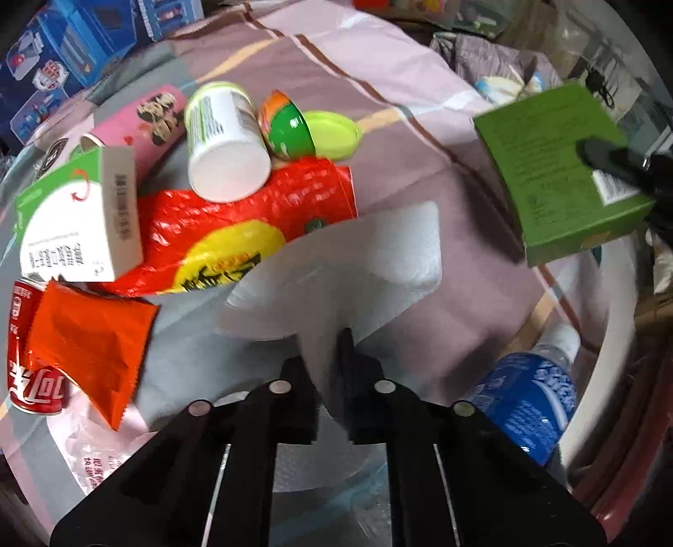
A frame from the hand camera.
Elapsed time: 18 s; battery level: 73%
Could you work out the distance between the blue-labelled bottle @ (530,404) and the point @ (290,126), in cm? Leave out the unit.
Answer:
18.9
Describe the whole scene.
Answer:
A black two-fingered gripper holds a thin white sheet over a cloth-covered surface with stripes. Packets, boxes, a can and other containers are scattered around it, and another black gripper reaches in from the right. More clutter is visible around the edges.
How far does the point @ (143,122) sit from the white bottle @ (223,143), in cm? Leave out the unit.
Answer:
8.9
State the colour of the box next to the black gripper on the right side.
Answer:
Green
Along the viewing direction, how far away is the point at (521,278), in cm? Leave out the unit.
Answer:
15.3
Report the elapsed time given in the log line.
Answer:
The elapsed time is 18 s.
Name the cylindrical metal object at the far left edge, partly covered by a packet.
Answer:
A drink can
